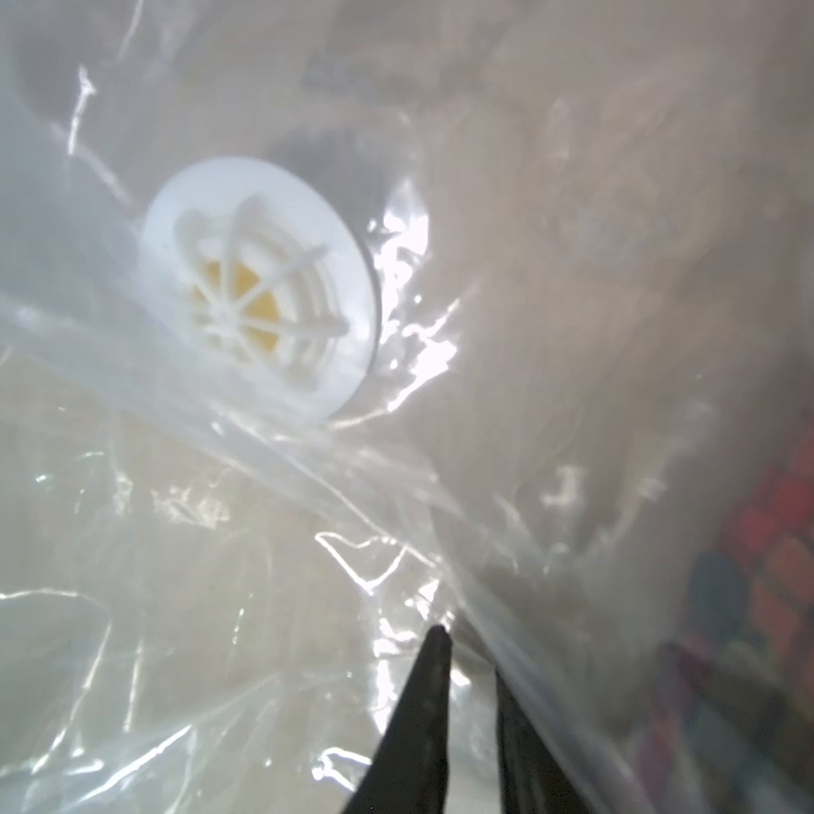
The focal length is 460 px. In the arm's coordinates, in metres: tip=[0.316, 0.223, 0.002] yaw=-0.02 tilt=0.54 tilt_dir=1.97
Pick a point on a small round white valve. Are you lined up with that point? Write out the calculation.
Small round white valve: at (254, 244)
Where the gripper would land: (477, 663)
Error right in the picture ≈ -0.039 m
Error up in the picture ≈ 0.078 m
Picture right, in the arm's axes = (cos(yaw), sin(yaw)) = (cos(-0.02), sin(-0.02)) = (1.000, -0.020)
Picture up, in the arm's axes = (-sin(yaw), cos(yaw)) = (0.020, 1.000)
Move = error right * picture right + error up * picture up = -0.039 * (1.000, -0.020) + 0.078 * (0.020, 1.000) = (-0.037, 0.079) m
Goal = tip + move = (0.316, 0.223) + (-0.037, 0.079) = (0.279, 0.302) m
Length of the move = sqrt((-0.037)^2 + 0.079^2) = 0.087 m
Lined up (within 0.02 m)? 0.087 >= 0.02, so no
